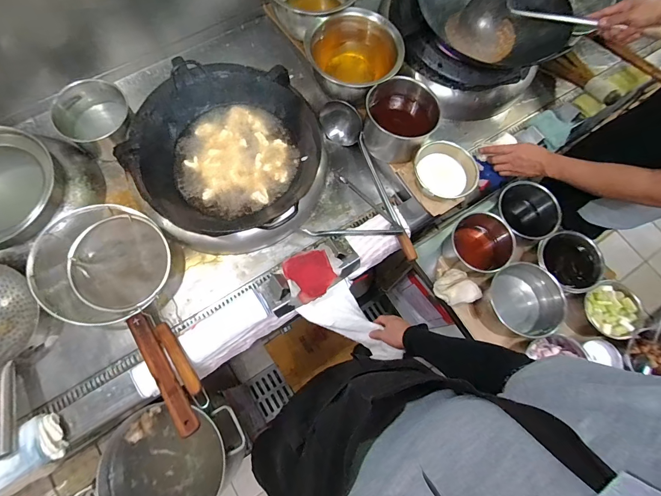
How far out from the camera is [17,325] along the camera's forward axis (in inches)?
32.49

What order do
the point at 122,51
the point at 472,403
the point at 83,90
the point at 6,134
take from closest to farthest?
the point at 472,403 → the point at 6,134 → the point at 83,90 → the point at 122,51

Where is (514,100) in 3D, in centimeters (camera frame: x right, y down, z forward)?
(59.9, -48.0, 110.3)

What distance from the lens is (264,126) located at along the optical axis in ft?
3.006

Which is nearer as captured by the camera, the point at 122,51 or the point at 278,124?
the point at 278,124

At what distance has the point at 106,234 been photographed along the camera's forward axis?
33.98 inches

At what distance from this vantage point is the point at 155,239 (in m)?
0.872

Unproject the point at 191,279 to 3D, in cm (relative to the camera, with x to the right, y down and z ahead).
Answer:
(-38.0, 8.6, 92.6)

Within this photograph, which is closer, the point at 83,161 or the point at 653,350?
the point at 653,350

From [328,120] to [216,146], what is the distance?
0.331m

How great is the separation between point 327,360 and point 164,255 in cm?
92.6

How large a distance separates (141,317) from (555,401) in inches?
32.31

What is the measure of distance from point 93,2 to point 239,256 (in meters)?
0.846

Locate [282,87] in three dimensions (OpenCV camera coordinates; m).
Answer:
(-0.128, -0.424, 0.896)

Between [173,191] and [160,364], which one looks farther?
[173,191]

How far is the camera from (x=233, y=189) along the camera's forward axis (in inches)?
33.82

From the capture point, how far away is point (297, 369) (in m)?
1.542

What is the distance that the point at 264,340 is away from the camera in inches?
61.26

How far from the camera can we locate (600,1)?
1.148 meters

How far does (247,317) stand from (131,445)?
0.487 m

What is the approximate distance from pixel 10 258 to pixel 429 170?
1.211 metres

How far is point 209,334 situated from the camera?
784 mm

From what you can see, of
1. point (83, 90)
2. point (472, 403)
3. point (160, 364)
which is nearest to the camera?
point (472, 403)
